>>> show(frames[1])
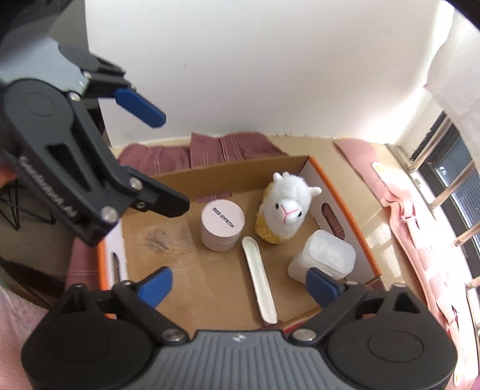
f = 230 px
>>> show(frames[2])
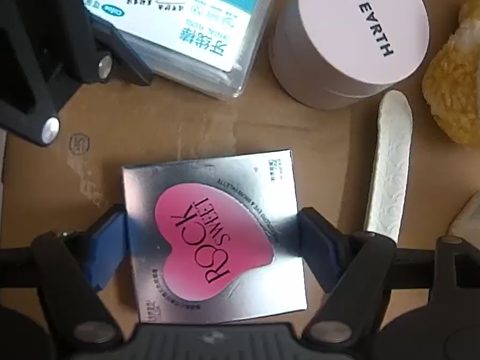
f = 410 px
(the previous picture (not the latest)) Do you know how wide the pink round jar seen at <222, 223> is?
About 58 millimetres across.
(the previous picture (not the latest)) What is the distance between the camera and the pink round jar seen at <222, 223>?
The pink round jar seen at <222, 223> sits about 298 millimetres away.
